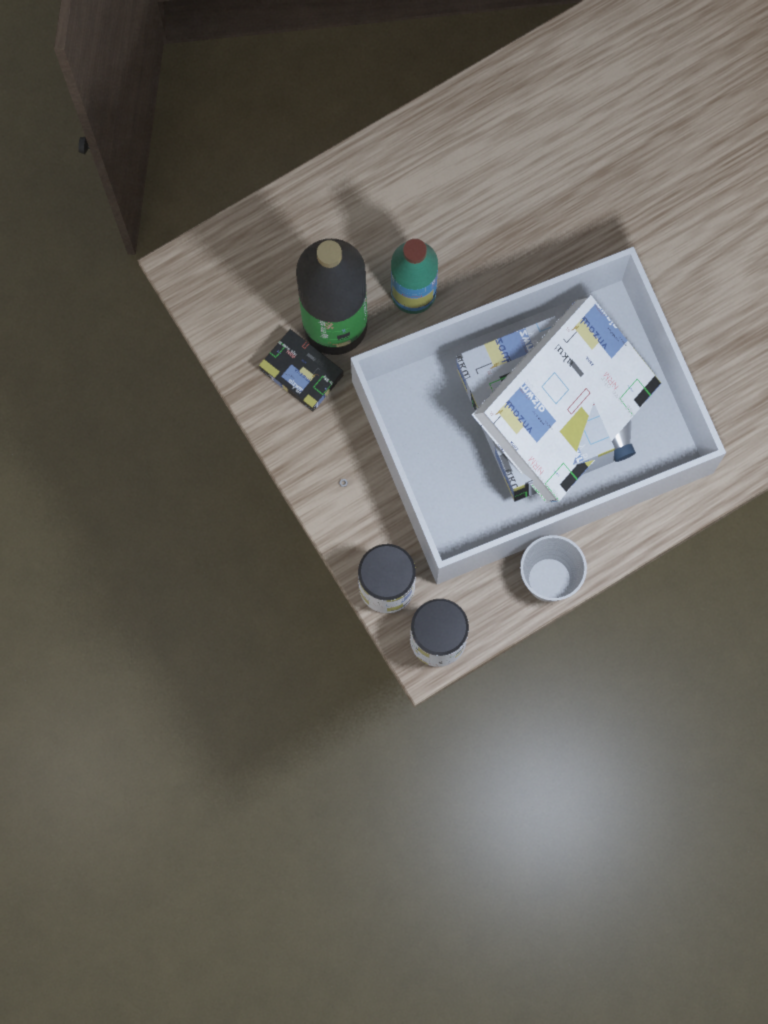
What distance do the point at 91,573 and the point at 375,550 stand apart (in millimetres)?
1046

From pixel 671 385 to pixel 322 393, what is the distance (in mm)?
468

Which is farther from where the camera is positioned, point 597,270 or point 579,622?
point 579,622

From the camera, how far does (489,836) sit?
3.788m

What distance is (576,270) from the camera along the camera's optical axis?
9.897 ft

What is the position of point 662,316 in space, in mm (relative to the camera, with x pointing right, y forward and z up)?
(363, 3004, 255)

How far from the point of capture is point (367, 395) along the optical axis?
2.983 m

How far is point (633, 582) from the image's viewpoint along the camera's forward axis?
3.873m

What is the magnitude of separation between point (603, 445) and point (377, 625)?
382 millimetres

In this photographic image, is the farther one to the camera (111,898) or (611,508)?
(111,898)

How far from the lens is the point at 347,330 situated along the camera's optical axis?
9.899 ft

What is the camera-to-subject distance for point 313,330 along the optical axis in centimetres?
303.3

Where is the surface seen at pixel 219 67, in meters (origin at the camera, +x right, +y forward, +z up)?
(-0.290, 4.061, 0.783)

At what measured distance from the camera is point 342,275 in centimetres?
285.8

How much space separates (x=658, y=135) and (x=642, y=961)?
1373 millimetres

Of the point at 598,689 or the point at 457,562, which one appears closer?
the point at 457,562

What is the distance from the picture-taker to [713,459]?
297.5 cm
